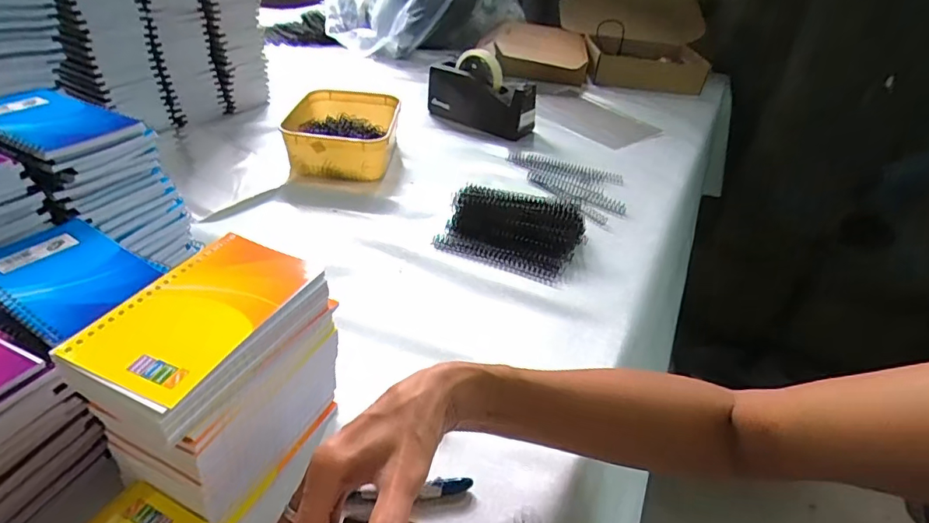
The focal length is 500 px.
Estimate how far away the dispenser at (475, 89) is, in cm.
92.5
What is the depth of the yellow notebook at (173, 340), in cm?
30.8
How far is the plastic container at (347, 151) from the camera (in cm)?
79.9
